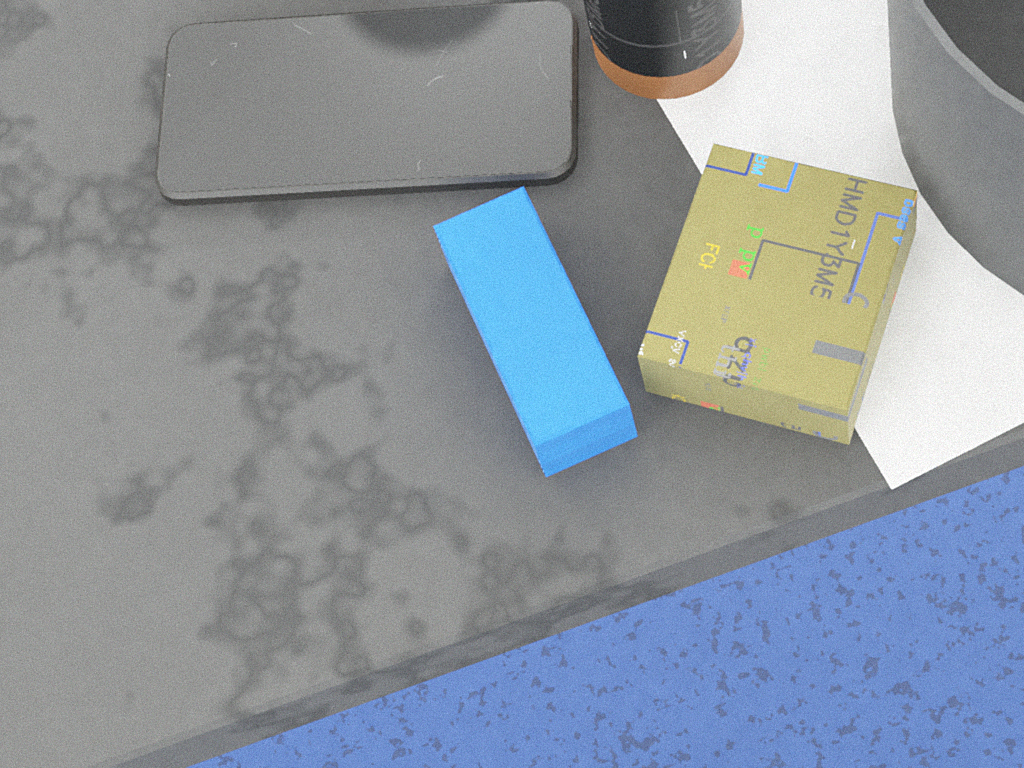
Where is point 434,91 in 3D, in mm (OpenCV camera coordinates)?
(-27, -102, 806)

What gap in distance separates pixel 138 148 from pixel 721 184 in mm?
215

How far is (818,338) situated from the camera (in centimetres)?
72.3

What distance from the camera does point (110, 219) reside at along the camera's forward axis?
81.4 cm

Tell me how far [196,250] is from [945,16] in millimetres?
271

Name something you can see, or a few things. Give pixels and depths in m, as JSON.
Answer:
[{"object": "box", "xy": [779, 292], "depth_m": 0.731}]

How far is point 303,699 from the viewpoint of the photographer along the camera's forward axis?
28.98 inches

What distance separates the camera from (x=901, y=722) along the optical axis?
5.009ft

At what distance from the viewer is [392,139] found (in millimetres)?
800

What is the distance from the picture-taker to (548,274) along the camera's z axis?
2.452 ft

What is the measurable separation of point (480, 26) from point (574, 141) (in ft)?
0.192

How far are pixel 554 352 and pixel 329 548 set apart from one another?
98mm

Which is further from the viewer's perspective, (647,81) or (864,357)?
(647,81)

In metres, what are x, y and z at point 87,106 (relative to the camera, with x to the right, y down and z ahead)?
(-0.153, -0.100, 0.834)

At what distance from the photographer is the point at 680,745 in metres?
1.542

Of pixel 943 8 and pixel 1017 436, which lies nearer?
pixel 1017 436

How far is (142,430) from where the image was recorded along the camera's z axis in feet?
2.554

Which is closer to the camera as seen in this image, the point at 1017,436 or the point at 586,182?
the point at 1017,436
